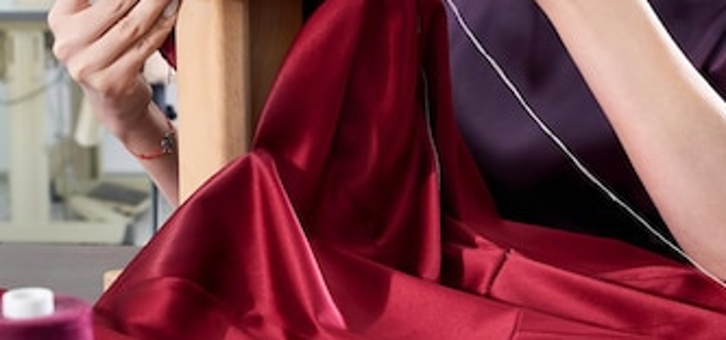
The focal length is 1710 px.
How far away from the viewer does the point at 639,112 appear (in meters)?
1.37

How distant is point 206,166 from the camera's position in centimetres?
135

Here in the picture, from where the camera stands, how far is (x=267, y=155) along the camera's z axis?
4.28ft

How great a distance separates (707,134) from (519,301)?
22 centimetres

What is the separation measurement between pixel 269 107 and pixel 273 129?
19mm

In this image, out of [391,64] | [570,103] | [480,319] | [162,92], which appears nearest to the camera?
[480,319]

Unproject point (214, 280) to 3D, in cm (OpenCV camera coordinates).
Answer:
(-11, 8, 124)

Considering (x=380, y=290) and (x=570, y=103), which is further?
(x=570, y=103)

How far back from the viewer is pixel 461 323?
1189 mm

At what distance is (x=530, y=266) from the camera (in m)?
1.30

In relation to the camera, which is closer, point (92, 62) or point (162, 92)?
point (92, 62)

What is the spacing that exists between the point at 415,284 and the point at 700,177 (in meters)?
0.28

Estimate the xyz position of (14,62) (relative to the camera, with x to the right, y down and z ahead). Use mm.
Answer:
(-1158, -358, 5743)

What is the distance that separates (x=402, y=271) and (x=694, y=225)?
25 centimetres

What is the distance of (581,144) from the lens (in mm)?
1643

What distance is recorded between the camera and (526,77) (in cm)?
171

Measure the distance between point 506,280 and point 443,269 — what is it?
0.25 ft

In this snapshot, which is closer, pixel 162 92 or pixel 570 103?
pixel 570 103

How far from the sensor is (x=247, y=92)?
4.41 ft

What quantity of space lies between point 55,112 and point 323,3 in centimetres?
578

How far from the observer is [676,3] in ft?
5.64

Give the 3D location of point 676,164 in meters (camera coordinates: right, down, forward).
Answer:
(0.25, 0.00, 1.38)

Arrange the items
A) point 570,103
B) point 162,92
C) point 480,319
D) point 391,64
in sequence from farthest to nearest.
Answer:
point 162,92 > point 570,103 > point 391,64 > point 480,319
